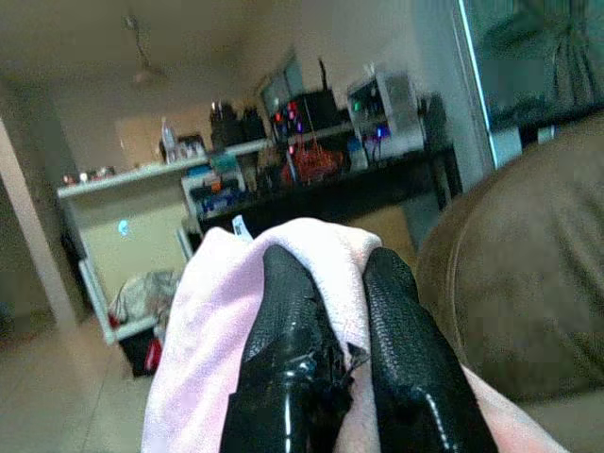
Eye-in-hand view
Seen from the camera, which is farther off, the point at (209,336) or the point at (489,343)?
the point at (489,343)

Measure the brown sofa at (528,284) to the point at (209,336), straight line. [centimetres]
49.6 centimeters

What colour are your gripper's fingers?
Your gripper's fingers are black.

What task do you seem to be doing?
Gripping or handling a cloth

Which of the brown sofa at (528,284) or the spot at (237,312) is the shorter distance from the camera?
the spot at (237,312)

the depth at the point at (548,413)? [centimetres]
43.9 centimeters

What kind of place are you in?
You are in an indoor room that looks like a home living area.

